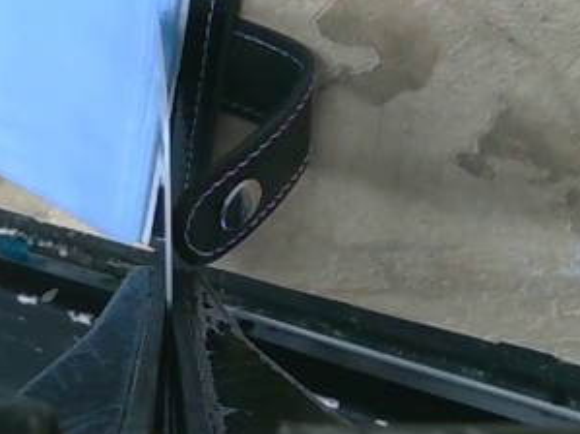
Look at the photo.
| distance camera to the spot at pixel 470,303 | 18 cm |
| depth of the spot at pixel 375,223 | 17 cm |
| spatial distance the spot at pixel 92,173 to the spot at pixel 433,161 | 8 cm |
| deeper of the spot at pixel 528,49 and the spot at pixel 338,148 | The spot at pixel 338,148 |
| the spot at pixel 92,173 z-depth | 19 cm |
